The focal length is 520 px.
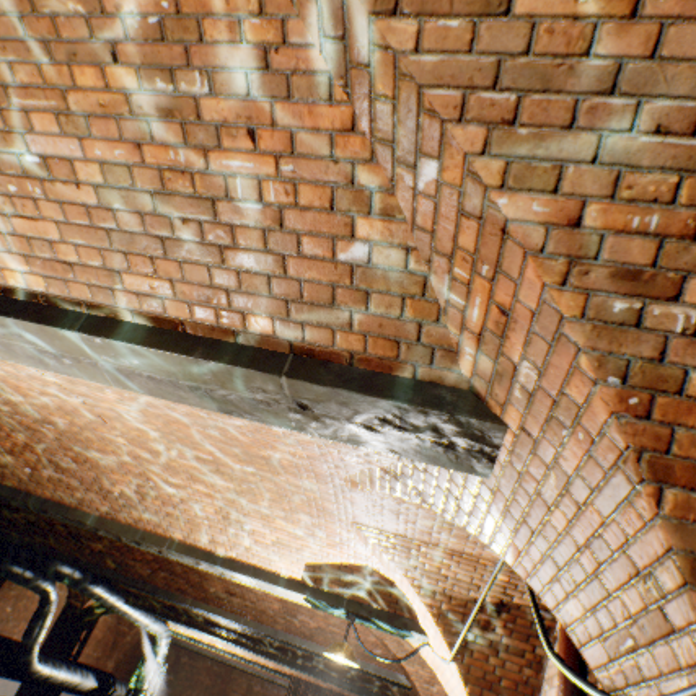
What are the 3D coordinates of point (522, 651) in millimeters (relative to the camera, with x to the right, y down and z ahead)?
(1722, 3026, 5505)

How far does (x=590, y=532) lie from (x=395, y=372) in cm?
102

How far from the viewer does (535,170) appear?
5.30 ft

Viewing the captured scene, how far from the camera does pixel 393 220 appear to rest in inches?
80.3

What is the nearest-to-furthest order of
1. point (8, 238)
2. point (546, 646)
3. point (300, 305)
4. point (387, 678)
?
1. point (300, 305)
2. point (8, 238)
3. point (546, 646)
4. point (387, 678)

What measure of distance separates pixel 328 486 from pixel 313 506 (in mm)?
656

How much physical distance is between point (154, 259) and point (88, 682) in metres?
21.3

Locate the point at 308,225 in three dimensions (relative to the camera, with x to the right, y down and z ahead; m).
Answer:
(-0.17, -0.52, 2.16)

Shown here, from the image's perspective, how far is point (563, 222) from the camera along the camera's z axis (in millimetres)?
1650

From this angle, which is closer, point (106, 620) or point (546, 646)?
point (546, 646)

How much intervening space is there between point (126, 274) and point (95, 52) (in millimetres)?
1064

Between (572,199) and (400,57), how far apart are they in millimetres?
679

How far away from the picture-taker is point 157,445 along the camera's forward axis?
5354mm

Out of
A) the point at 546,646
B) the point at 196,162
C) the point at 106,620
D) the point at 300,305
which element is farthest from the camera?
the point at 106,620

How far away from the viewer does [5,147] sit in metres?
2.32

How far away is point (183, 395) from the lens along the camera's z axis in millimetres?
3062

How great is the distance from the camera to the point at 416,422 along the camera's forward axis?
2559 millimetres

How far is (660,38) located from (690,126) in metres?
0.25

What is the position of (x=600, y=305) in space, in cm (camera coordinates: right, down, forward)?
(78, -14, 169)

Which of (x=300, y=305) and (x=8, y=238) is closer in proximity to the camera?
(x=300, y=305)

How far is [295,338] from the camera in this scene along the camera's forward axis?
8.45ft

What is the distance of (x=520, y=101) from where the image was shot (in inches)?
60.9

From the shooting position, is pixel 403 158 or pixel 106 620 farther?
pixel 106 620
